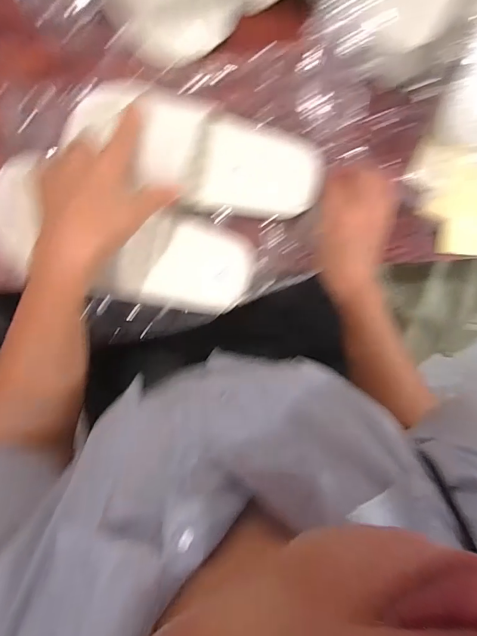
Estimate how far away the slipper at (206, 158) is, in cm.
39.6
